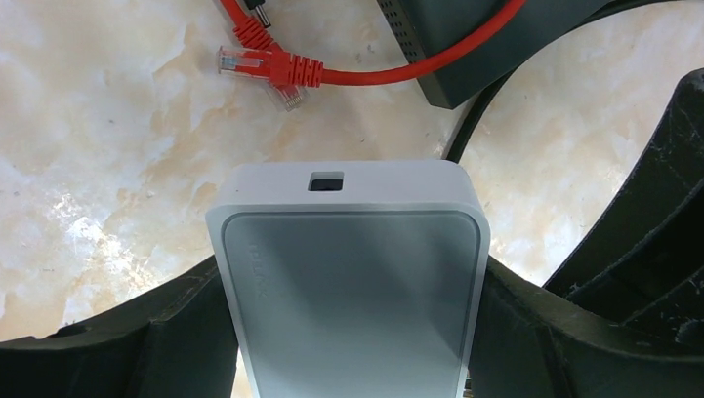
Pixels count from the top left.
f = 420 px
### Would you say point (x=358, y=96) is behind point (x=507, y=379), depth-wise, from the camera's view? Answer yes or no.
yes

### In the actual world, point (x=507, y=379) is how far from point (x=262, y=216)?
roughly 6.8 cm

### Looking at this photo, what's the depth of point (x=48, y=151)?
roughly 17.9 cm

